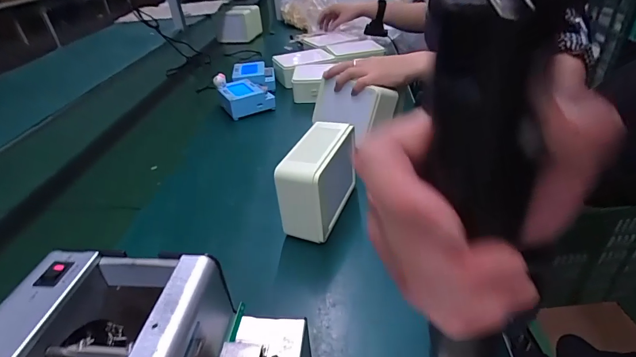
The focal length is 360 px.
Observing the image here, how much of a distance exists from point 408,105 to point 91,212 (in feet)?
1.732

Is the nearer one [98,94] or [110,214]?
[110,214]

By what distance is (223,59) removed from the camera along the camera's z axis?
3.853 ft

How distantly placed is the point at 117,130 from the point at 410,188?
0.776 metres

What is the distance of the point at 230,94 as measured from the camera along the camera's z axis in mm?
746

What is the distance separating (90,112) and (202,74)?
35.7 centimetres

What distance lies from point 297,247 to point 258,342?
19.7cm

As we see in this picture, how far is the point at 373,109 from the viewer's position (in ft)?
1.891

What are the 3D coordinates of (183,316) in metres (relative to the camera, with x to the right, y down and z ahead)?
(-0.078, 0.080, 0.208)

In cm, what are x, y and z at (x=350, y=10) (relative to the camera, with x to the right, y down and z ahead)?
(9.3, -48.5, 103.3)

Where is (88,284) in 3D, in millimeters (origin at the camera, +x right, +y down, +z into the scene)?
(-158, 73, 248)

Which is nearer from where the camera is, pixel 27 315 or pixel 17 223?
pixel 27 315

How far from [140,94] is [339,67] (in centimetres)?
77.2

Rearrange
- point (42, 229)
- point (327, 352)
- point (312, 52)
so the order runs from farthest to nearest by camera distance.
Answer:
point (312, 52)
point (42, 229)
point (327, 352)

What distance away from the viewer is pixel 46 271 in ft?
0.768

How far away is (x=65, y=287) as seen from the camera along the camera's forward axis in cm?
22.5

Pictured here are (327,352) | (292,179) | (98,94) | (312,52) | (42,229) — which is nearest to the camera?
(327,352)

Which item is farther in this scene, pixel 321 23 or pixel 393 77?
pixel 321 23

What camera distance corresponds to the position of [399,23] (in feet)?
3.567

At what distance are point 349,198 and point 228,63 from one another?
2.718 feet

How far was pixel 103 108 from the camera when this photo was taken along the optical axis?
3.519ft

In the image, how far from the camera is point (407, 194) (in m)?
0.126

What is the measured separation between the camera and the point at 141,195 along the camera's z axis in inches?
23.11
